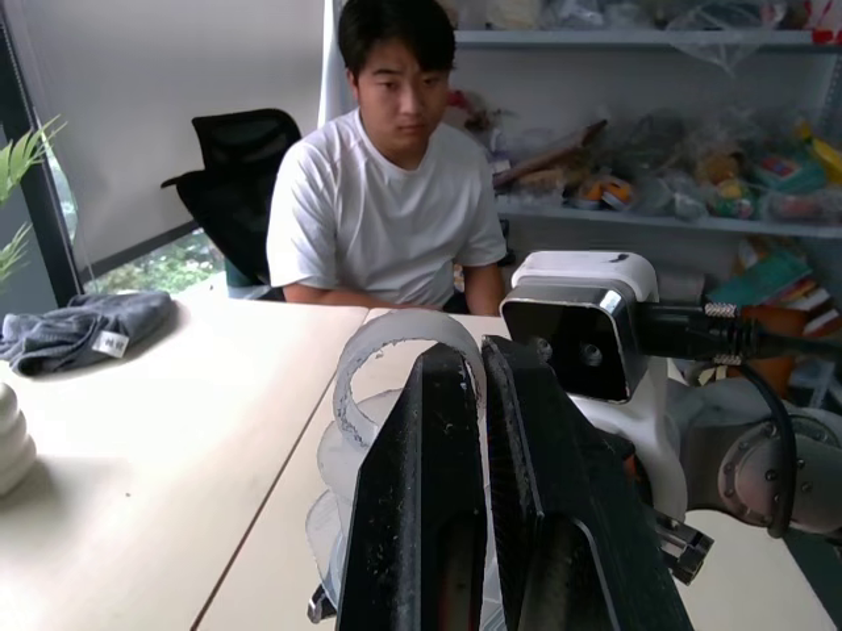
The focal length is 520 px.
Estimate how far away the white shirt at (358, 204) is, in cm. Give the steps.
True span ≈ 46.4 cm
Edge pixels: (274, 192), (497, 224)
Span in the image = √((497 − 274)² + (224 − 192)²) = 225 px
Depth = focal length × true span / span in the image = 520 × 46.4 / 225 = 107.2 cm
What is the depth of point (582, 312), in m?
0.156
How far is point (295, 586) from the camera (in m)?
0.332
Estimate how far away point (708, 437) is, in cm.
21.8
